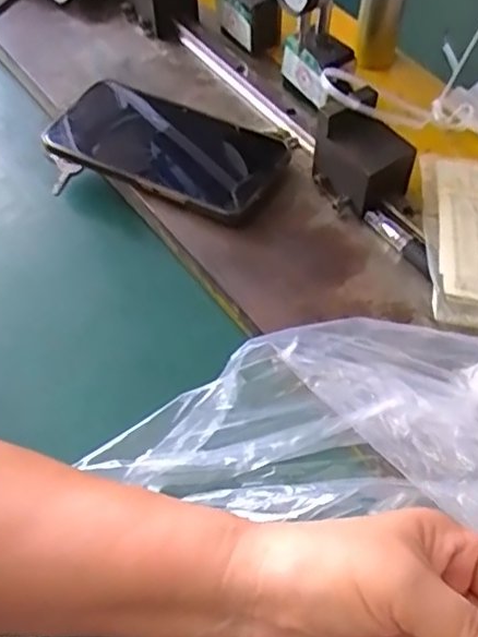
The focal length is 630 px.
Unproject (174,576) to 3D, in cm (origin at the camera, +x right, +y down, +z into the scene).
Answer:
(-2.6, 10.3, 24.0)

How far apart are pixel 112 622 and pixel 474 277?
26.6 cm

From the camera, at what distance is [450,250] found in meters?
0.383

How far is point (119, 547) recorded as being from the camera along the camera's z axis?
24.9 centimetres

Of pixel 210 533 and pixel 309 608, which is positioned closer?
pixel 309 608

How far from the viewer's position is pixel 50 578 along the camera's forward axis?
0.248m

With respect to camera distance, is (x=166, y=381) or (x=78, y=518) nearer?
(x=78, y=518)

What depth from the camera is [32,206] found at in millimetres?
482

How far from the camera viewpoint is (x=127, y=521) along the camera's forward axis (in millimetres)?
257

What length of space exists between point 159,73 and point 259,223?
16.8 centimetres

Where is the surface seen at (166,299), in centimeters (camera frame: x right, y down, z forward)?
(-4.8, -1.0, 43.0)

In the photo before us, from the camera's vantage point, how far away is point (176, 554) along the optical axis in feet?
0.797

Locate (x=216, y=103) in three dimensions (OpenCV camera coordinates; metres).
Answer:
(-0.016, -0.154, 0.511)

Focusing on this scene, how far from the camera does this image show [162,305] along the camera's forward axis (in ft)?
1.405

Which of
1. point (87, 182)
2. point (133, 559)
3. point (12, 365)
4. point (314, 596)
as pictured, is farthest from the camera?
point (87, 182)

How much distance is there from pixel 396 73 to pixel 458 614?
43.7 cm

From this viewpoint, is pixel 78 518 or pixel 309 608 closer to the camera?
pixel 309 608

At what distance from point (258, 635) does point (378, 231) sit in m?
0.271

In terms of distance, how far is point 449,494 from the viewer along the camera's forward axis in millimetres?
214

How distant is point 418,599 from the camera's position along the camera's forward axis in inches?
8.27

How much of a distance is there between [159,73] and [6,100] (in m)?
0.135

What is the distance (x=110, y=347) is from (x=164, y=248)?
8.4 centimetres

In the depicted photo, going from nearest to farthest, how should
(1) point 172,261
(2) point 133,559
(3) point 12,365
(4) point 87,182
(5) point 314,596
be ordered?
(5) point 314,596
(2) point 133,559
(3) point 12,365
(1) point 172,261
(4) point 87,182
